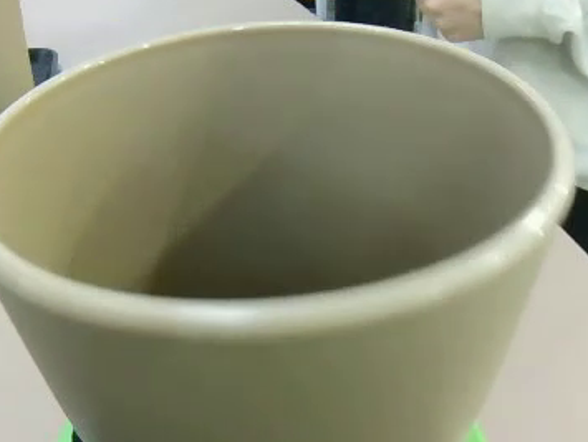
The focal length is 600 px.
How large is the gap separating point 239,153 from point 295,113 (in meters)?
0.01

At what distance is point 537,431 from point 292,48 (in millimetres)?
184

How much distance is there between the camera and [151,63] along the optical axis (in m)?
0.11

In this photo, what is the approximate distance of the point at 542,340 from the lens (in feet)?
0.84

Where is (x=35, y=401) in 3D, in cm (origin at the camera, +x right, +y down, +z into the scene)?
(-11.1, 7.8, 23.5)

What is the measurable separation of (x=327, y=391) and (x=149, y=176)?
7.3 cm

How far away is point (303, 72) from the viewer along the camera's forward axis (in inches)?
4.43

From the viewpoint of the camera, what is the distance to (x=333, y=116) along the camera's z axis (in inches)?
4.56

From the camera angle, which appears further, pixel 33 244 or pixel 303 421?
pixel 33 244

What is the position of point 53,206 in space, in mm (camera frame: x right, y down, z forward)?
(-41, -3, 96)

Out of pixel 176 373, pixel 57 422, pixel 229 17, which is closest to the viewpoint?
pixel 176 373

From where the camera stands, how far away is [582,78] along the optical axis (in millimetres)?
495

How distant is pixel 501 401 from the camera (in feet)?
0.75

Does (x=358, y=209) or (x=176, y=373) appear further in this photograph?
(x=358, y=209)

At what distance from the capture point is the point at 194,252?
13.0 cm

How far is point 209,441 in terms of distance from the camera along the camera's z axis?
0.06m

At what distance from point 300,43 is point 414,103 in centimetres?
2.4

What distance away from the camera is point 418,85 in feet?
0.34

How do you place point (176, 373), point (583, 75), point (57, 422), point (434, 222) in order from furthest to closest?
1. point (583, 75)
2. point (57, 422)
3. point (434, 222)
4. point (176, 373)

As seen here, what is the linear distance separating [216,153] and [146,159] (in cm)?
1.5

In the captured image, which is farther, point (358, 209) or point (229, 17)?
point (229, 17)

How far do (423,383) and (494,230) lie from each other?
39 millimetres

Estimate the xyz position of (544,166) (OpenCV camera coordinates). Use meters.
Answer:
(0.034, -0.008, 0.076)
